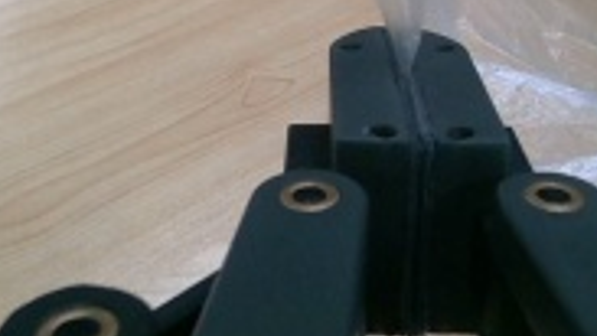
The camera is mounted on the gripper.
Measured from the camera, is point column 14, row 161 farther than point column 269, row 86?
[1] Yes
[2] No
[2]
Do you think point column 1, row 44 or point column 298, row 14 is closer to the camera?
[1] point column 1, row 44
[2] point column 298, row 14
[1]
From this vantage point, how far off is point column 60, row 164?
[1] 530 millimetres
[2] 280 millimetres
[2]
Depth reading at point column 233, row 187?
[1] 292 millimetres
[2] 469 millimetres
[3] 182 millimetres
[1]
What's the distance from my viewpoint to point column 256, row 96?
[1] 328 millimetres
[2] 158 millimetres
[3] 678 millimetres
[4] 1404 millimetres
[1]
